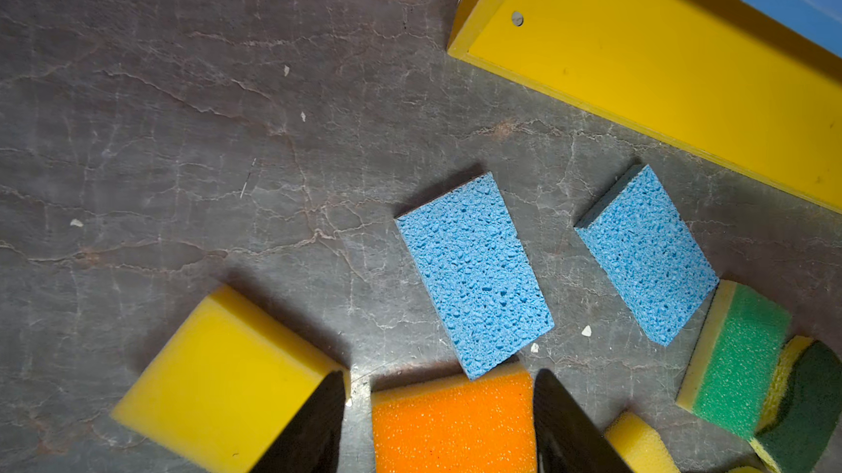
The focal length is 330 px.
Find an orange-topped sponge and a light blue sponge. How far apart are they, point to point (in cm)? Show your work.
Orange-topped sponge: pixel (453, 426), depth ≈ 22.3 cm
Light blue sponge: pixel (459, 234), depth ≈ 23.1 cm
Gap in the image plane ≈ 12.2 cm
Depth gap = 23.1 - 22.3 = 0.8 cm
Total distance = sqrt(gap in the image plane^2 + depth gap^2) = sqrt(12.2^2 + 0.8^2) = 12.2 cm
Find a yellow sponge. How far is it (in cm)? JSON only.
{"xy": [213, 400], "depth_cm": 17.8}
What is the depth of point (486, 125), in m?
0.249
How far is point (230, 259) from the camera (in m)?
0.207
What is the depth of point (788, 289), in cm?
32.7
